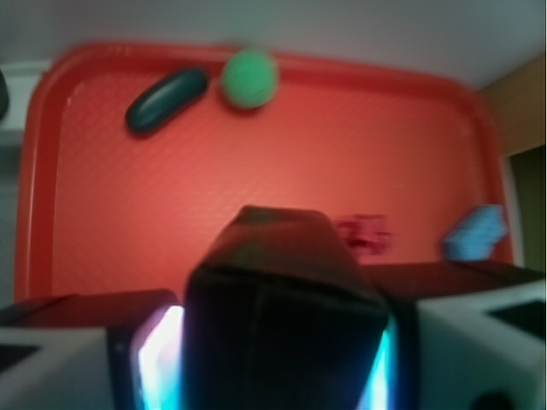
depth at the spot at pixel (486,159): 11 in.
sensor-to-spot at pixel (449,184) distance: 10 in.
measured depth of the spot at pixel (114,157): 8 in.
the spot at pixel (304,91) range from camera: 9 in.
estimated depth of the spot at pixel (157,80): 8 in.
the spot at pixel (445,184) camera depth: 10 in.
